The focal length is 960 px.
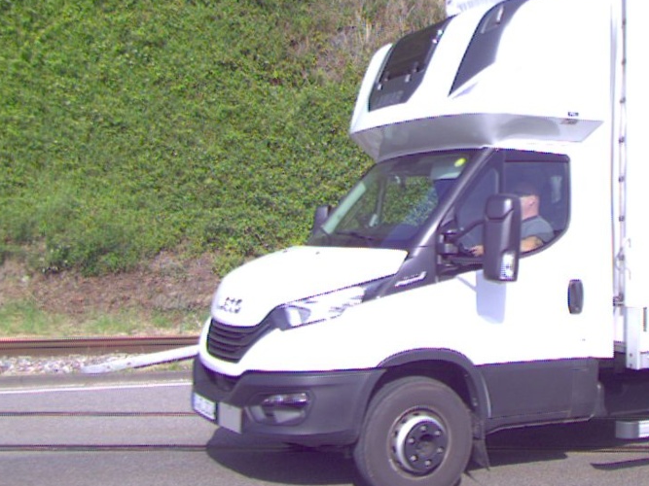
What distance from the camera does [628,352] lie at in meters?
6.29

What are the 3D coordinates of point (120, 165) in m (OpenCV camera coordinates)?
(-4.11, -1.53, 20.46)

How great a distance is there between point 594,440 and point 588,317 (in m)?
1.83

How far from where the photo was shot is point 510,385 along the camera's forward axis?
5907 mm

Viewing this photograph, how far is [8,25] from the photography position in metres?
23.1

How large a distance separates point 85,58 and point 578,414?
61.6ft

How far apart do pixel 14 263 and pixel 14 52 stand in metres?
6.84

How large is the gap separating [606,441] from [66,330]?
433 inches

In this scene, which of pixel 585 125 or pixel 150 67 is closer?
pixel 585 125

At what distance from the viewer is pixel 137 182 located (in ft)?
66.2

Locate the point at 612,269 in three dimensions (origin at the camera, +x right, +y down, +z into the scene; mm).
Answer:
(1776, 160, 5717)

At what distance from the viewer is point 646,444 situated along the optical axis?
7.44 m

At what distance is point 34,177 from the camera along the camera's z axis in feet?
64.6

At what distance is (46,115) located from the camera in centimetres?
2152

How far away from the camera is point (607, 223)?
569cm

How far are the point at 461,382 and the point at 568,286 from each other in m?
1.00

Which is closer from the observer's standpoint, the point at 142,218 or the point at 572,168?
the point at 572,168

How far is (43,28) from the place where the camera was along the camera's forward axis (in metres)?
23.1

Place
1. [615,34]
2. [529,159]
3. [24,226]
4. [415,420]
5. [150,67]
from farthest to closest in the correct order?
1. [150,67]
2. [24,226]
3. [529,159]
4. [615,34]
5. [415,420]

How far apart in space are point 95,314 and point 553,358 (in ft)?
41.0

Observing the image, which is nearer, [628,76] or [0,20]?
[628,76]

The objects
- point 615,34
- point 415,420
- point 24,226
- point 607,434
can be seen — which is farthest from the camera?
point 24,226

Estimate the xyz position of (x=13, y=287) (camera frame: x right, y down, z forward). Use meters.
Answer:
(-5.27, 0.74, 17.38)
